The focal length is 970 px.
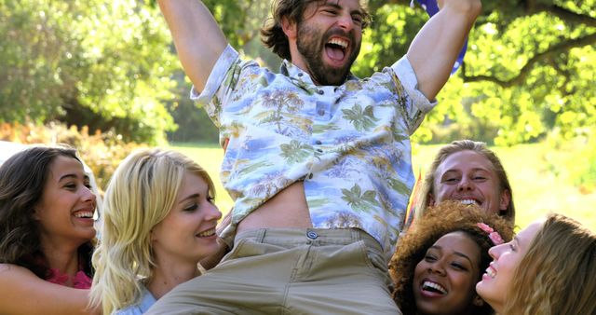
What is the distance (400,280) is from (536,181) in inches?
781

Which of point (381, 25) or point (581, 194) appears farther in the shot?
point (581, 194)

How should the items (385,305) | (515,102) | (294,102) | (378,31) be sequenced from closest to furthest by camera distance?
(385,305)
(294,102)
(378,31)
(515,102)

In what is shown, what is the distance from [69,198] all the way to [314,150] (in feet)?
3.43

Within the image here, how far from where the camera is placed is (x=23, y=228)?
150 inches

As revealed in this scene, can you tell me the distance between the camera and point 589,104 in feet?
36.2

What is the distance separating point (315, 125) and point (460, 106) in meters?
8.60

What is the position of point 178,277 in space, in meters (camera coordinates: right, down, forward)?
(-0.43, 0.43, 3.49)

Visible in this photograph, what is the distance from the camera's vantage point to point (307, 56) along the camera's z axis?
3.87m

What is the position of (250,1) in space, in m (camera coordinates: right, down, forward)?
(-0.45, -1.49, 9.30)

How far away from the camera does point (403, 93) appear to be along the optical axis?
12.5ft

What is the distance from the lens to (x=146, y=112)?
21.2 meters

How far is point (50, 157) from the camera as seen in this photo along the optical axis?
12.9 feet

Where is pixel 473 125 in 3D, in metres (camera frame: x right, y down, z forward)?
(4.58, -0.84, 25.41)

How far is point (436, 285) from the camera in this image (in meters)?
3.63

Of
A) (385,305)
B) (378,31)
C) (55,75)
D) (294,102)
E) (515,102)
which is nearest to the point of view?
(385,305)

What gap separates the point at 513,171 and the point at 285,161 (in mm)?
21025

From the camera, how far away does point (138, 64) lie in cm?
2102

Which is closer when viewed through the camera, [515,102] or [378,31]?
[378,31]

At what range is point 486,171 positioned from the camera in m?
4.50

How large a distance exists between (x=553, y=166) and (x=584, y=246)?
20656 millimetres

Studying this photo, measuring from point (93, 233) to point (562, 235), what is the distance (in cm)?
185
